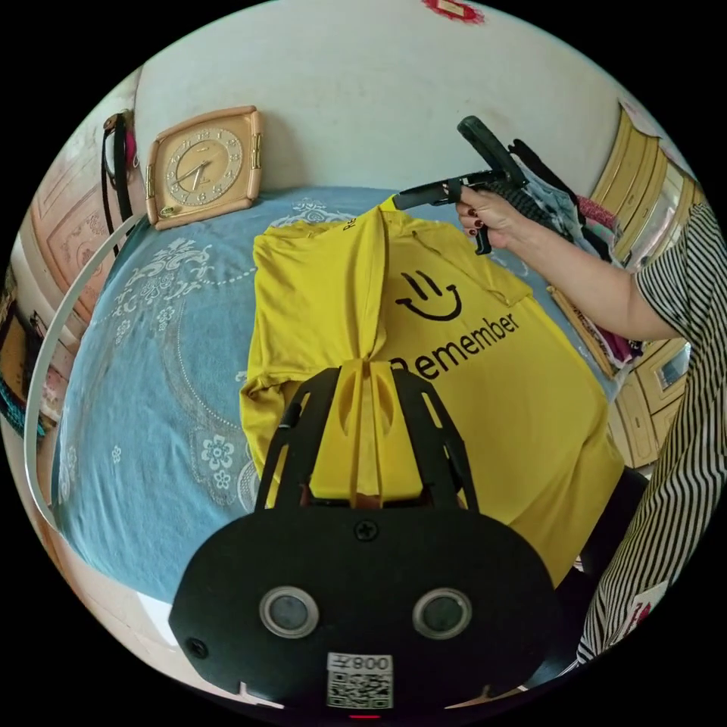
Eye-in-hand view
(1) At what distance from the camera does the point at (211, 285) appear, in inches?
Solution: 12.4 inches
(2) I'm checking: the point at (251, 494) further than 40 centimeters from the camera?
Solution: no
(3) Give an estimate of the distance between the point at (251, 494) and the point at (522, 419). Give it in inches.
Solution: 14.9 inches
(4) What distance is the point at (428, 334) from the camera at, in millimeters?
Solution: 324 millimeters
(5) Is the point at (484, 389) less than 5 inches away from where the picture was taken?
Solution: no
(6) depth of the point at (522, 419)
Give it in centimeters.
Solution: 27.4 centimeters
